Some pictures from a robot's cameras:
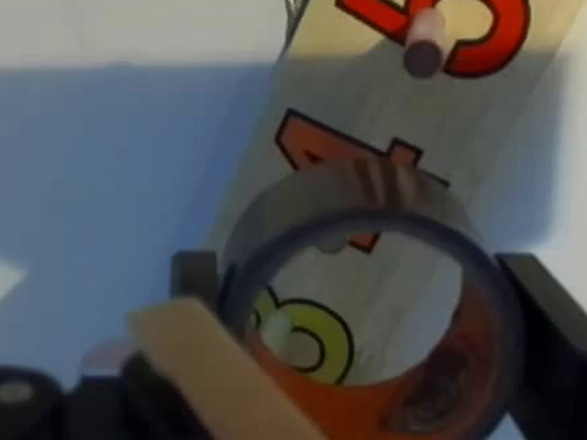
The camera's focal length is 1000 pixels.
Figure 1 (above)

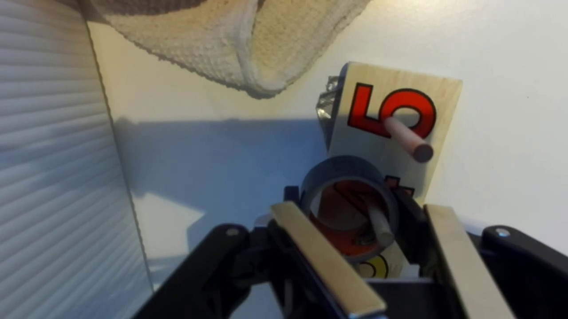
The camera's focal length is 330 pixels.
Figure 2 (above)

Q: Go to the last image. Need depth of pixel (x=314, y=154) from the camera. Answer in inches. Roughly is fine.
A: About 7in from the camera.
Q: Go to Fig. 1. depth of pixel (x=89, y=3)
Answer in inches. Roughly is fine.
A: I'd say 10in.
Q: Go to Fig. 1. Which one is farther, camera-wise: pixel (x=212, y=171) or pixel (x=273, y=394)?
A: I think pixel (x=212, y=171).
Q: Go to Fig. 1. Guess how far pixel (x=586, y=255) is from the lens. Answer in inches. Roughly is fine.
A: It's roughly 10in from the lens.
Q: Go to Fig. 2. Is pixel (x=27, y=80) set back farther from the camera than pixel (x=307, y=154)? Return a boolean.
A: False
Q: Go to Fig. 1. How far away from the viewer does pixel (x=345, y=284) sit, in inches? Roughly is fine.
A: Looks like 10in.
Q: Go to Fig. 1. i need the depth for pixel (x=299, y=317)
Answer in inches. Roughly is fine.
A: Pixel (x=299, y=317) sits about 10in away.
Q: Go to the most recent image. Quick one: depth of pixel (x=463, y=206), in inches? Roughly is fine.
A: Close to 7in.
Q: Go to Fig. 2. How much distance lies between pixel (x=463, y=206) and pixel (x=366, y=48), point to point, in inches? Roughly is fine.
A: I get 4in.
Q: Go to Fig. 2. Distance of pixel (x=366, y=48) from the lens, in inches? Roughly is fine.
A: About 6in.
